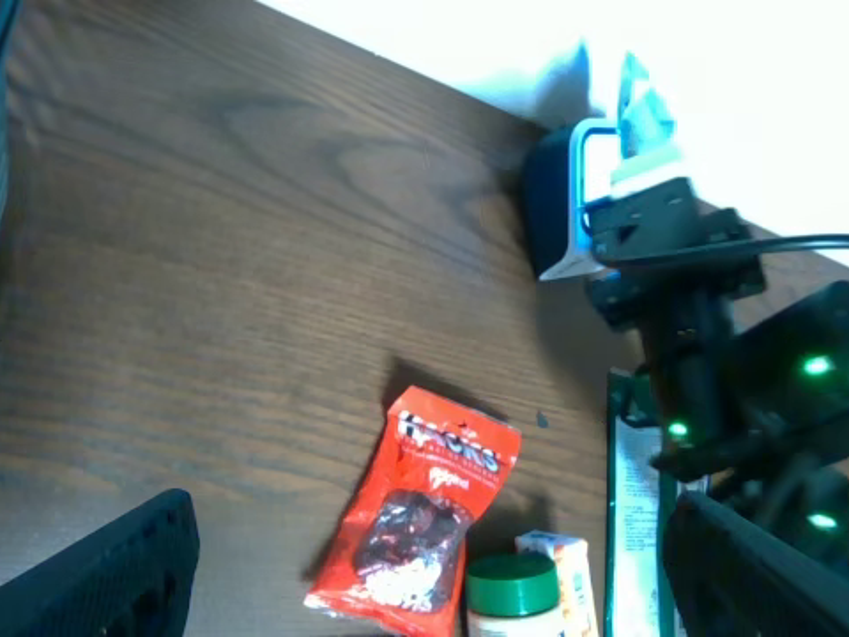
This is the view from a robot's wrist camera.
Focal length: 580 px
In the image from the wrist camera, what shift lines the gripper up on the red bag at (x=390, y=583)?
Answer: 24 mm to the left / 243 mm down.
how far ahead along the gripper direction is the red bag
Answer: 186 mm.
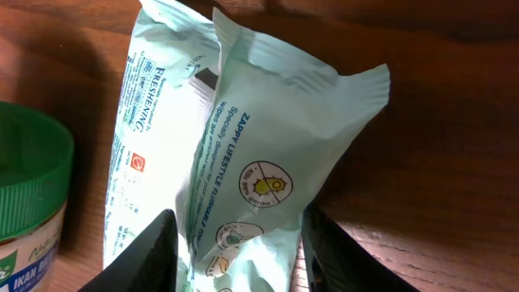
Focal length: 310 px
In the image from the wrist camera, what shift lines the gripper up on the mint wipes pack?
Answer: 0 mm to the left / 32 mm up.
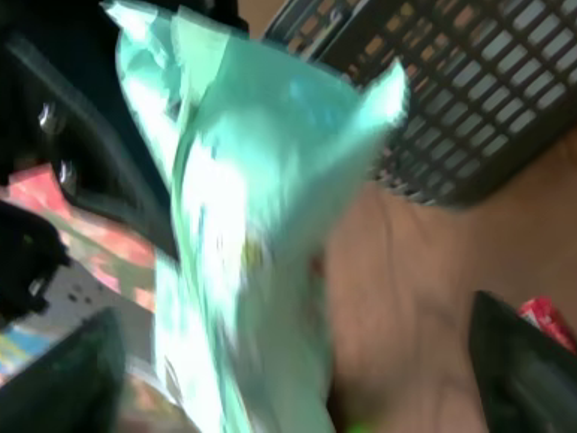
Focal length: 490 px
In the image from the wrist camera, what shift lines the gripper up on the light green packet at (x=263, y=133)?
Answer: 3 mm to the left / 43 mm up.
